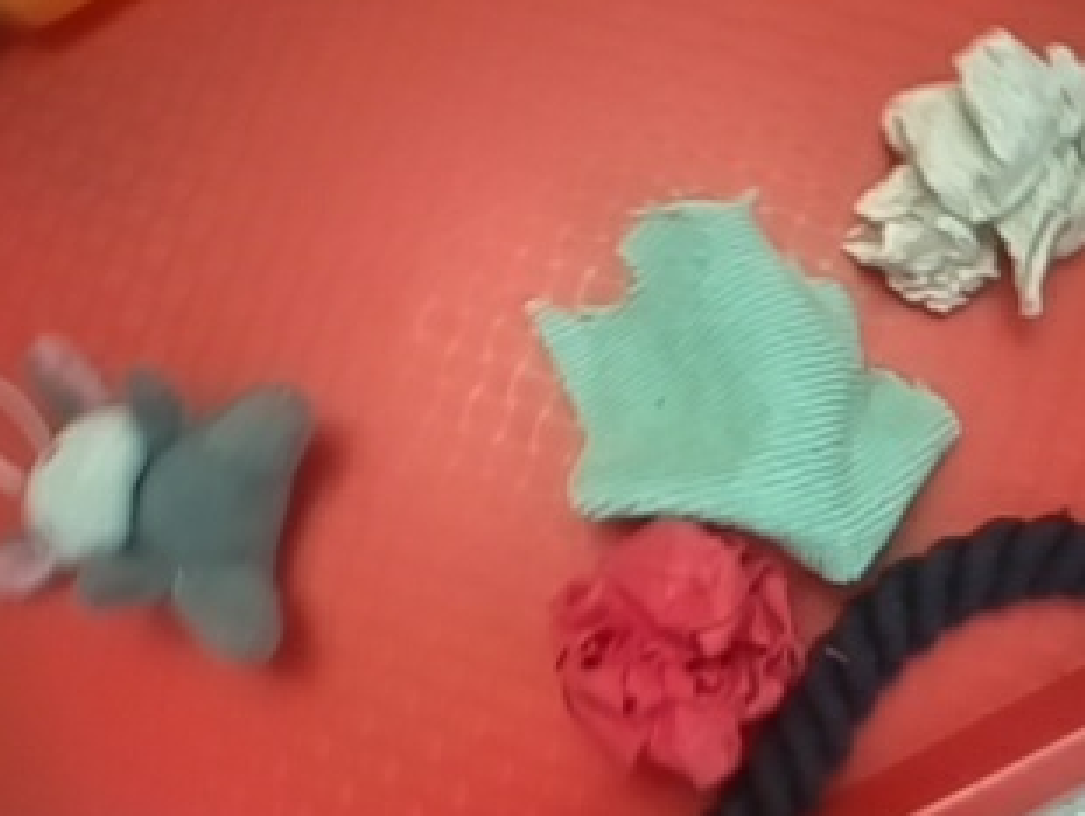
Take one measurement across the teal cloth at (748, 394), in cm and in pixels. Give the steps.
True size ~ 6.5 cm
Opposite edges: (614, 517), (847, 305)
Apparent size = sqrt((847 - 614)**2 + (517 - 305)**2) = 315 px
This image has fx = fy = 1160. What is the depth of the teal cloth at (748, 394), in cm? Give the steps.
Depth = focal length * true size / apparent size = 1160 * 6.5 / 315 = 23.9 cm
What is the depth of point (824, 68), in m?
0.261
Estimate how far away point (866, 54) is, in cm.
26.0
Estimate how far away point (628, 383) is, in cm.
24.6
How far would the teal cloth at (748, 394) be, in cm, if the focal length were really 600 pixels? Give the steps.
Depth = focal length * true size / apparent size = 600 * 6.5 / 315 = 12.4 cm
